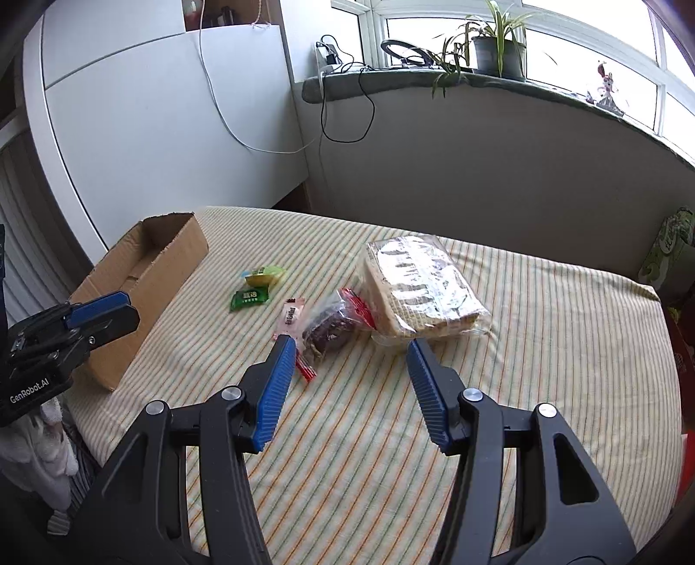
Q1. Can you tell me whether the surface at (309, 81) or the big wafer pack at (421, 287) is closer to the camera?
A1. the big wafer pack at (421, 287)

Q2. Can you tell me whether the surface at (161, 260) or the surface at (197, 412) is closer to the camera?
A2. the surface at (197, 412)

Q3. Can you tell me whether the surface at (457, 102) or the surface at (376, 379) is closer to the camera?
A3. the surface at (376, 379)

